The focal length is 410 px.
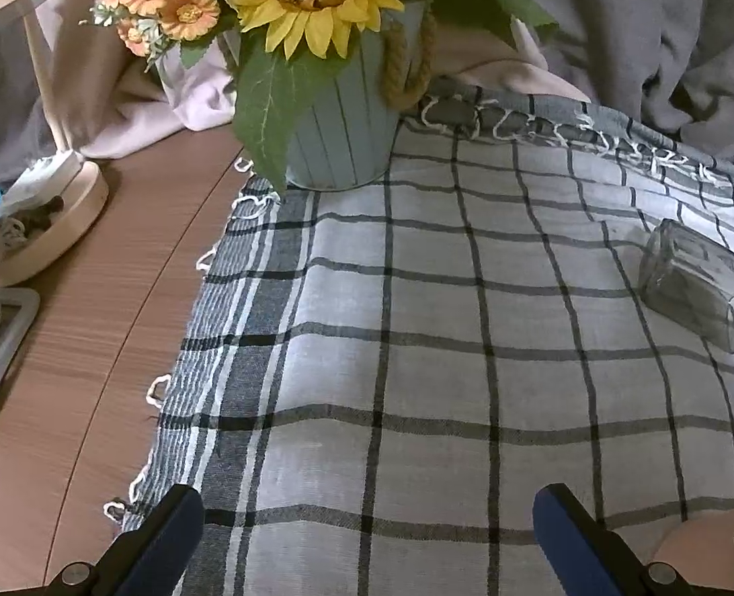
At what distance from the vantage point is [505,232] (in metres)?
0.30

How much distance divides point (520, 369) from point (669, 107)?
1.355ft

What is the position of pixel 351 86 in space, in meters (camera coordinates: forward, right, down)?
(0.255, -0.010, -0.145)

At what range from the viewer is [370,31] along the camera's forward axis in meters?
0.22

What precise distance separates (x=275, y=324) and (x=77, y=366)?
15.4 cm

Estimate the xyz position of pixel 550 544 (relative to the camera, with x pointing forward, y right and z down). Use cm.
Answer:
(8.4, 4.8, 6.1)

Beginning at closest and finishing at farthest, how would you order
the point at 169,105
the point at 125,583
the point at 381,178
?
the point at 125,583 < the point at 381,178 < the point at 169,105

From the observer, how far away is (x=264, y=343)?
0.24 metres

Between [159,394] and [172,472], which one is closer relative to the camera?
[172,472]

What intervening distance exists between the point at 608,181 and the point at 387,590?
1.315 feet

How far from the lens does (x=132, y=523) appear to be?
0.17m

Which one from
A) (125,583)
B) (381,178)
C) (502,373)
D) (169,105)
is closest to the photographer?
(125,583)

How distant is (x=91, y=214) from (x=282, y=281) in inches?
9.71

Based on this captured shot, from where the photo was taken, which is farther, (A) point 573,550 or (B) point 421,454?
(B) point 421,454

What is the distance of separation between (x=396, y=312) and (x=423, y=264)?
4.6 centimetres

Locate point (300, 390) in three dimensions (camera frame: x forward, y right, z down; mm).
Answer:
(215, -36, 49)

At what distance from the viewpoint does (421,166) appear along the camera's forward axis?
0.36m

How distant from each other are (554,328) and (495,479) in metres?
0.11

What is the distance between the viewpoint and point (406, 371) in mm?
222

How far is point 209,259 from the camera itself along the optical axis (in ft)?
0.97

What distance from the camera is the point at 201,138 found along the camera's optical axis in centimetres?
44.9

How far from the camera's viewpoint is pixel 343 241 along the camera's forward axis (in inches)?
11.51

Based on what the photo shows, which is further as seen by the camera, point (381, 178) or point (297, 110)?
point (381, 178)
